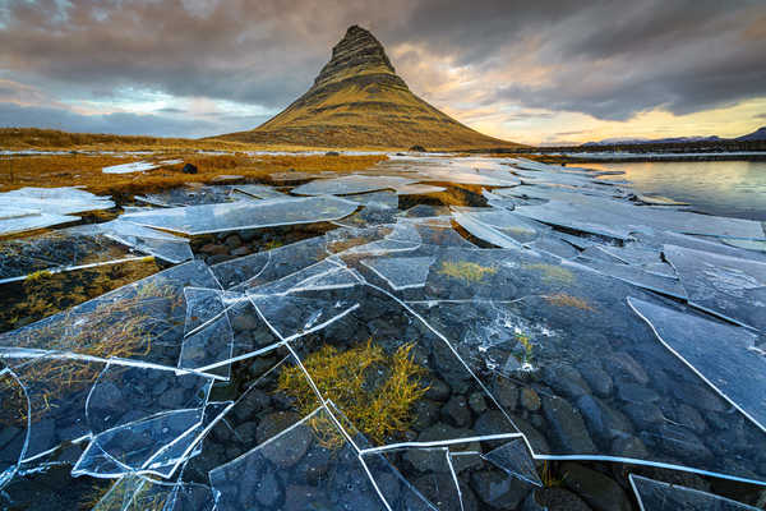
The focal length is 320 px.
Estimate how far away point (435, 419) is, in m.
1.017
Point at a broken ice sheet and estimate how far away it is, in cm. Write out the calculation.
Position in the image: (244, 215)
Edges: (121, 217), (356, 207)
Size in the image = sqrt((356 - 121)**2 + (217 - 207)**2) = 235 px
Physical size ~ 166.2 cm
Depth = focal length * physical size / size in the image = 320 * 166.2 / 235 = 226.3 cm
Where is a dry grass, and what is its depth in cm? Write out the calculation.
Position in the image: (359, 387)
Edges: (280, 378), (423, 394)
Size in the image = sqrt((423 - 280)**2 + (394 - 378)**2) = 144 px
Physical size ~ 48.7 cm
Depth = focal length * physical size / size in the image = 320 * 48.7 / 144 = 108.2 cm
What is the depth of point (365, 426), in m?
0.992
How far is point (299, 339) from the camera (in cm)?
125.2
